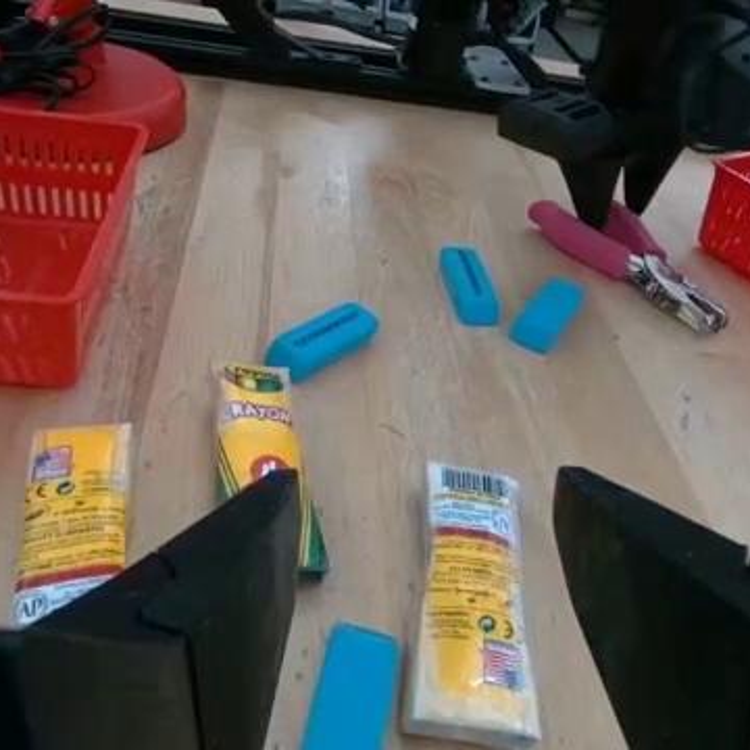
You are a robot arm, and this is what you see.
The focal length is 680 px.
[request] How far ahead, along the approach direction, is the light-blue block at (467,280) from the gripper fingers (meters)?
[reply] Roughly 0.268 meters.
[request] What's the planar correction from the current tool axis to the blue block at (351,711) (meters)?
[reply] 0.014 meters to the left, 0.101 meters down.
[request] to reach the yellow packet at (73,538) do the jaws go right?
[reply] No.
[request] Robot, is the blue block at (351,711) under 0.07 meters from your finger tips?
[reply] No.
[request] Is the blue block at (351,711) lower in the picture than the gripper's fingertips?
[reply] Yes.
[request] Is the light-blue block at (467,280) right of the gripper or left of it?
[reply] Right.
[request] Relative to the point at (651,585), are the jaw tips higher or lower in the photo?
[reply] Higher.
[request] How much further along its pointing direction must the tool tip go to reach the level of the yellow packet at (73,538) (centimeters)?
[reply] 8.2 centimeters.
